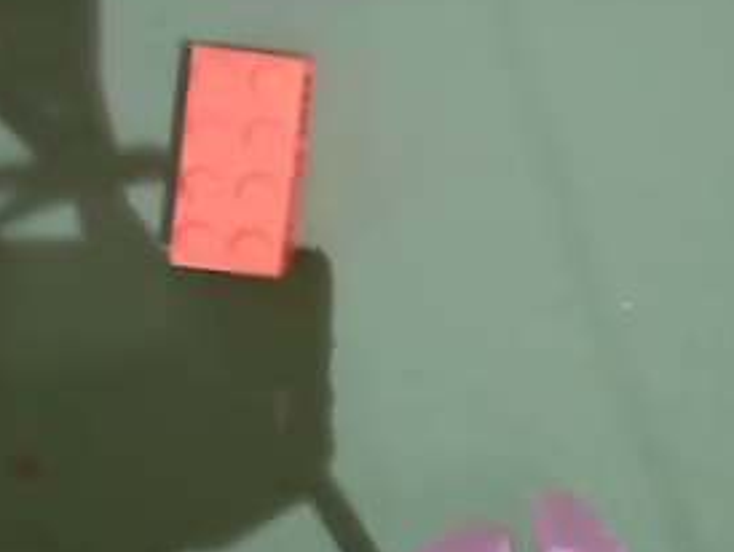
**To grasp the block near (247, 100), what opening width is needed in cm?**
2.0

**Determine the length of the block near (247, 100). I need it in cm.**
3.5

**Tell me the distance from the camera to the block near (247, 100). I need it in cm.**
14.9

